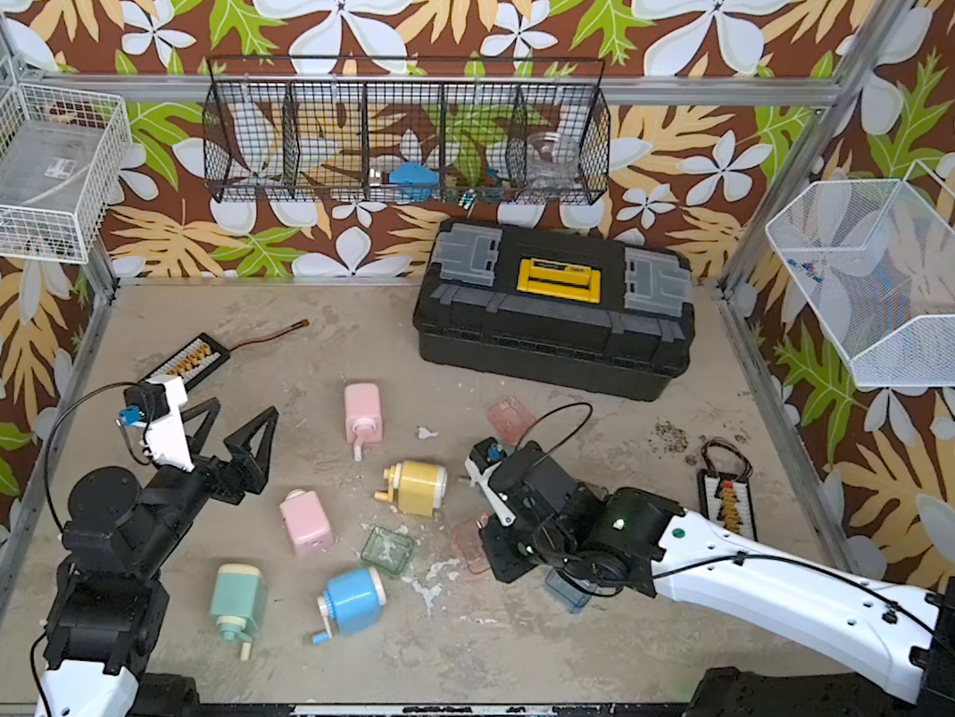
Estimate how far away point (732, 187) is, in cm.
110.9
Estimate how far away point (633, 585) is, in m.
0.567
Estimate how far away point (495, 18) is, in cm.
88.8
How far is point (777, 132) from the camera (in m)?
1.027
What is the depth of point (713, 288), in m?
1.253
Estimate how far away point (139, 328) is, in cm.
117.9
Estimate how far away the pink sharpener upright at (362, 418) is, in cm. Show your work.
Physical size ≈ 11.4 cm
Edge pixels: (362, 381), (362, 456)
Size in the image = 456 - 381 = 75 px
Focal length ≈ 650 px
Depth = focal length · physical size / size in the image = 650 · 11.4 / 75 = 98.8 cm
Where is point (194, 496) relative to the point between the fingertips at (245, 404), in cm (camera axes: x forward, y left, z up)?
-8.4, 3.2, -8.0
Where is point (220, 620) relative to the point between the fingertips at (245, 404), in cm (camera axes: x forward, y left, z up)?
7.5, 4.6, -26.6
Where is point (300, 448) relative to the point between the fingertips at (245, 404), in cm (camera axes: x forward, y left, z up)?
29.9, -2.0, -9.4
